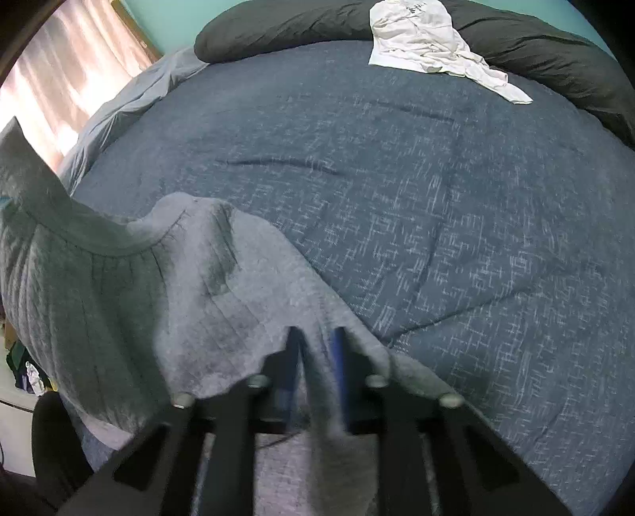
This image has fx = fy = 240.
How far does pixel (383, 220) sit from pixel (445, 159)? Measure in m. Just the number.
0.117
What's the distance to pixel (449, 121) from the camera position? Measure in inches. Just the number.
9.5
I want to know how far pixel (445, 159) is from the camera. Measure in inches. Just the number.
8.5
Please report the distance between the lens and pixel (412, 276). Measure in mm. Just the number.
166
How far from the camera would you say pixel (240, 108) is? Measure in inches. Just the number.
14.2
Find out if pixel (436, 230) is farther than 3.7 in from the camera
Yes.
